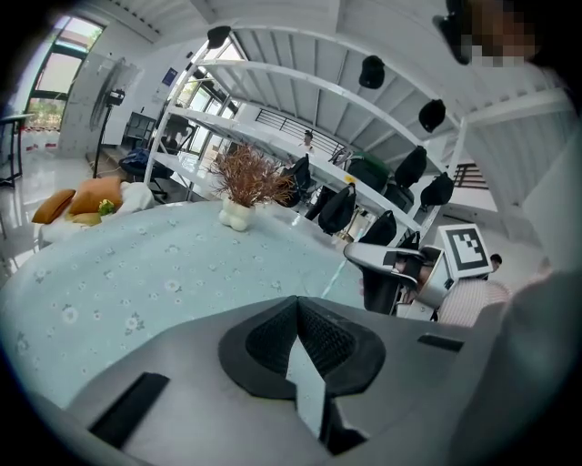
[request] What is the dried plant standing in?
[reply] A white vase
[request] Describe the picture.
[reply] A wide-angle view from a gripper shows a floral-patterned tabletop with dried branches in a white vase, a white frame hung with black caps and bags behind it, and another device with a square black-and-white marker at the right.
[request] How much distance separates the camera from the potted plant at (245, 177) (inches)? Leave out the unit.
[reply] 12.6
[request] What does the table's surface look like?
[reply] Pale blue-green with small flowers
